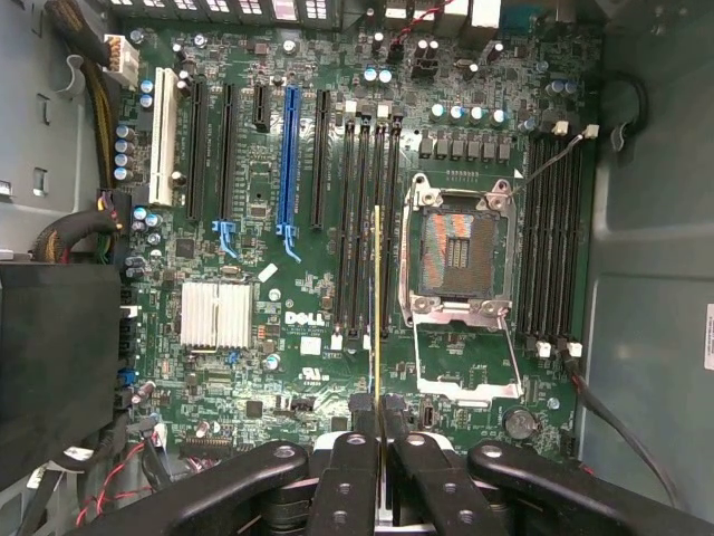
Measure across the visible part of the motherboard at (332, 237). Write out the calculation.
True size ≈ 30.9 cm
Edges: (131, 237), (587, 237)
Size in pixels = 587 - 131 = 456 px
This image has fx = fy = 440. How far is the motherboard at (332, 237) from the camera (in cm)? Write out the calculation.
Distance = focal length × true size / size in pixels = 440 × 30.9 / 456 = 29.8 cm
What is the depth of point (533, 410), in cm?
30.3
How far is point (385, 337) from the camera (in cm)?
29.7
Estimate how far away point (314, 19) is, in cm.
28.0
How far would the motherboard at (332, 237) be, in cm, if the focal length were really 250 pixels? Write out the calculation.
Distance = focal length × true size / size in pixels = 250 × 30.9 / 456 = 16.9 cm
